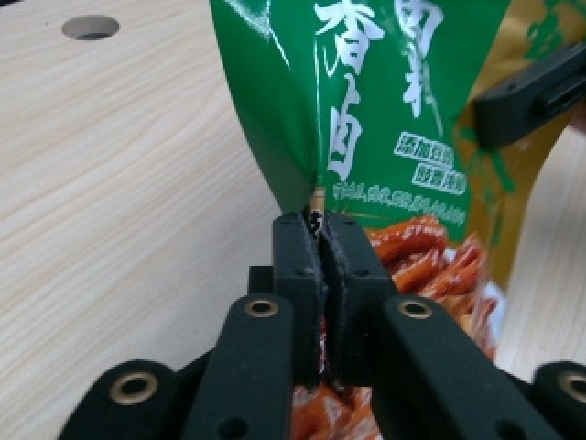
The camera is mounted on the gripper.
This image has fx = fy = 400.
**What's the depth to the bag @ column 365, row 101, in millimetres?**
120 mm

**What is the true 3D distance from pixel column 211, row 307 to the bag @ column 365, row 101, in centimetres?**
13.0 cm

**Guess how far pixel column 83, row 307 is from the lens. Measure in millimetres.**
192 mm

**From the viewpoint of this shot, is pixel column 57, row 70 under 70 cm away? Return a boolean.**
True

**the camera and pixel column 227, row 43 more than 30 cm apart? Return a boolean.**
False

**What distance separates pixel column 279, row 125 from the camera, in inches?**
4.3 in

